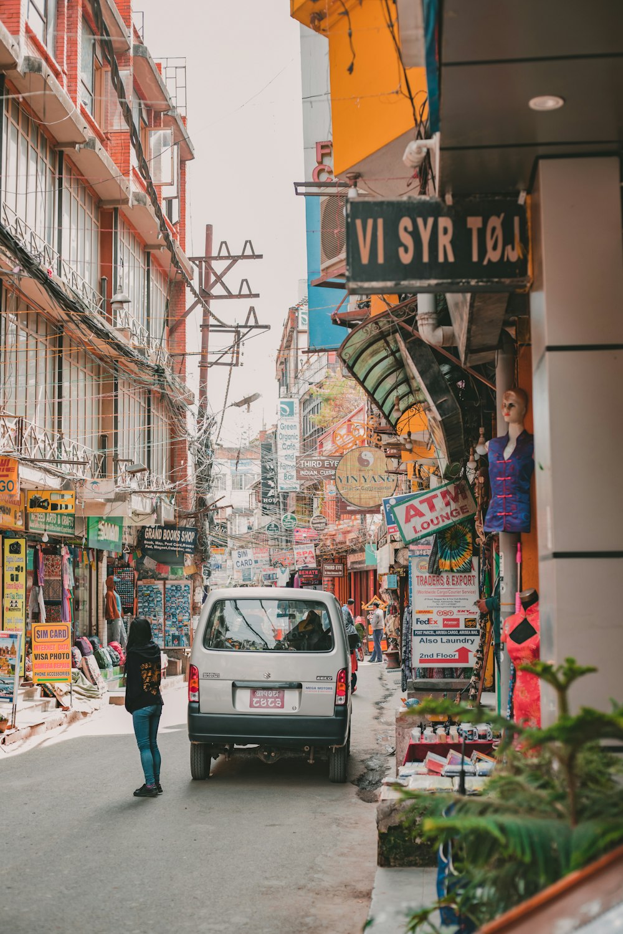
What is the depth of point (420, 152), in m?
5.984
